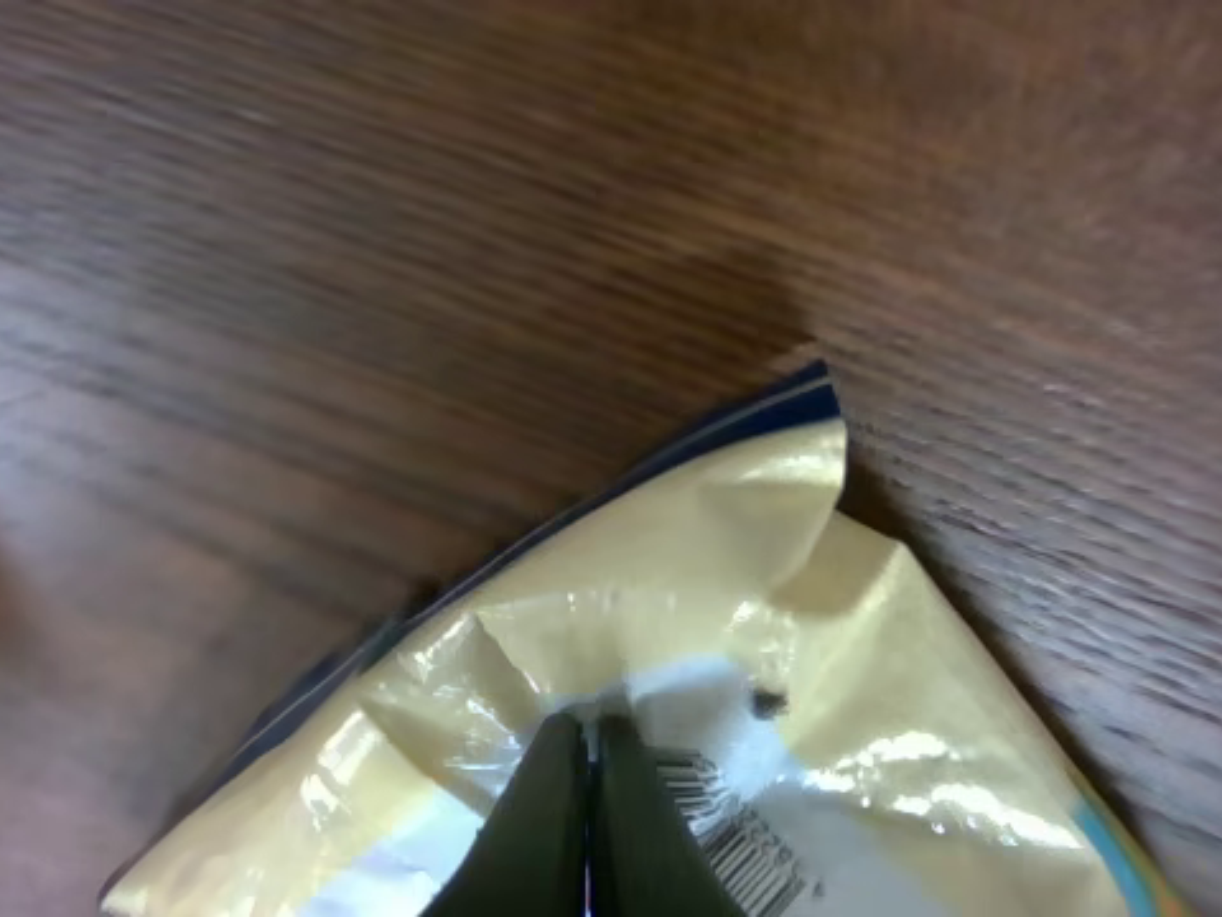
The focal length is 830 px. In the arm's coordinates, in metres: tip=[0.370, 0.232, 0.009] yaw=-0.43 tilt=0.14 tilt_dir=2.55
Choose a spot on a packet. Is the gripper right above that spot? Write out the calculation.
Packet: at (701, 607)
Going straight down, the gripper lands at: (604, 669)
Gap right in the image ≈ 0.011 m
Gap up in the image ≈ 0.018 m
Image right, in the arm's axes = (cos(yaw), sin(yaw)) = (cos(-0.43), sin(-0.43)) = (0.909, -0.417)
Image up, in the arm's axes = (-sin(yaw), cos(yaw)) = (0.417, 0.909)
Move = gap right * image right + gap up * image up = 0.011 * (0.909, -0.417) + 0.018 * (0.417, 0.909) = (0.018, 0.012) m
New position = tip + move = (0.370, 0.232) + (0.018, 0.012) = (0.388, 0.244) m
Length of the move = sqrt(0.018^2 + 0.012^2) = 0.022 m
Lined up (within 0.02 m)? 0.022 >= 0.02, so no
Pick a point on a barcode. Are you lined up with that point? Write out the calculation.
Barcode: at (752, 857)
Going straight down, the gripper lands at: (604, 669)
Gap right in the image ≈ 0.020 m
Gap up in the image ≈ -0.016 m
Image right, in the arm's axes = (cos(yaw), sin(yaw)) = (cos(-0.43), sin(-0.43)) = (0.909, -0.417)
Image up, in the arm's axes = (-sin(yaw), cos(yaw)) = (0.417, 0.909)
Move = gap right * image right + gap up * image up = 0.020 * (0.909, -0.417) + (-0.016) * (0.417, 0.909) = (0.012, -0.023) m
New position = tip + move = (0.370, 0.232) + (0.012, -0.023) = (0.382, 0.209) m
Length of the move = sqrt(0.012^2 + (-0.023)^2) = 0.026 m
Lined up (within 0.02 m)? 0.026 >= 0.02, so no
